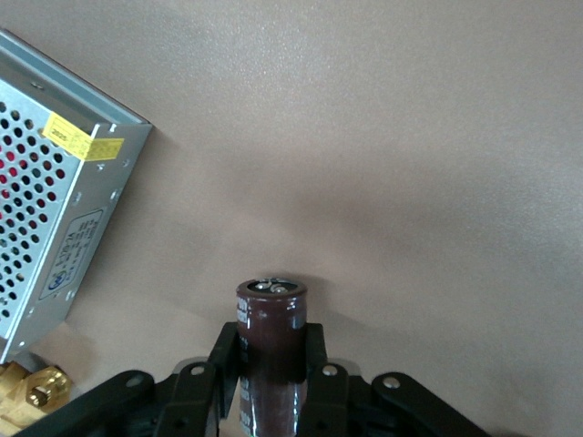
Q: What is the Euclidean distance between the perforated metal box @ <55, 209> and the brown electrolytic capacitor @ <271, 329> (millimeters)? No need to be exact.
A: 99 mm
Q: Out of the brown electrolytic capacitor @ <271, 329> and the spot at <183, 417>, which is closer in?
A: The spot at <183, 417>
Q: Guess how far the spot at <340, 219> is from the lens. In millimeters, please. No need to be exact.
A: 164 mm
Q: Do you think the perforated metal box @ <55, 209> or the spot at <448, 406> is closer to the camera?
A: The spot at <448, 406>
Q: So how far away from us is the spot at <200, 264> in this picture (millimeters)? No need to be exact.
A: 180 mm
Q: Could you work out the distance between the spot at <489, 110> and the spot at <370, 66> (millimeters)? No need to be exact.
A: 52 mm
